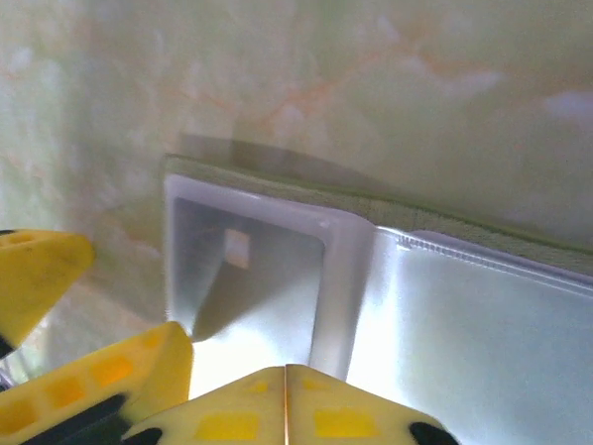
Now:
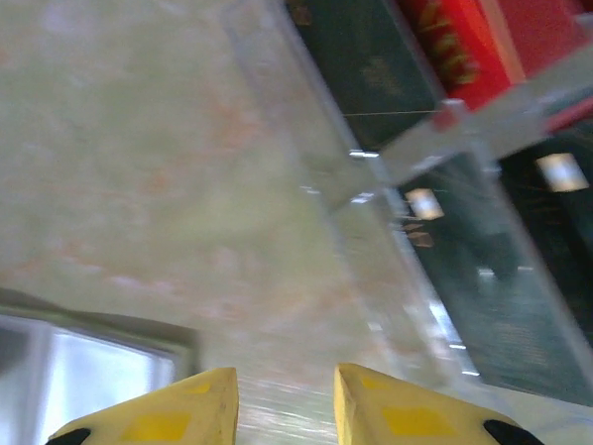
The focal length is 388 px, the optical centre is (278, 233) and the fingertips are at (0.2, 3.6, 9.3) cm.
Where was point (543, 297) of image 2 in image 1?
out of view
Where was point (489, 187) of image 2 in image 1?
out of view
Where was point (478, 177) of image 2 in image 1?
out of view
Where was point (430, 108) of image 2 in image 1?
out of view
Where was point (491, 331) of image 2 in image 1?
out of view
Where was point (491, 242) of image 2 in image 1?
out of view
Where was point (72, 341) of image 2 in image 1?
[429, 264]
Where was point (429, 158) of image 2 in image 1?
out of view
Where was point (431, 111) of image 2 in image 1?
out of view
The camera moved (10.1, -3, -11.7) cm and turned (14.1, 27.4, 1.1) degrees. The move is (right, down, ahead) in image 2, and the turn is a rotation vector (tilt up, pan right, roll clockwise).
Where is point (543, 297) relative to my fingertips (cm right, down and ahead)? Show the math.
Match in image 1: out of view, so can't triangulate
Depth by eye ≈ 11.8 cm
Right of the camera ≈ 8.2 cm
Down from the camera ≈ 2.0 cm
Offset = (right, down, depth) - fingertips = (8.2, 2.0, 11.8) - (0.2, 3.6, 9.3) = (8.0, -1.6, 2.5) cm
Between the fingers? no
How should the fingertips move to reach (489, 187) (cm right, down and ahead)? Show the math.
Match in image 1: out of view, so can't triangulate
Depth by eye ≈ 11.9 cm
Right of the camera = (x - centre x) · depth / focal length = (489 - 278) · 11.9 / 388 = 6.5 cm
Down from the camera = (y - centre y) · depth / focal length = (187 - 233) · 11.9 / 388 = -1.4 cm
Offset = (right, down, depth) - fingertips = (6.5, -1.4, 11.9) - (0.2, 3.6, 9.3) = (6.3, -5.0, 2.6) cm
Between the fingers? no
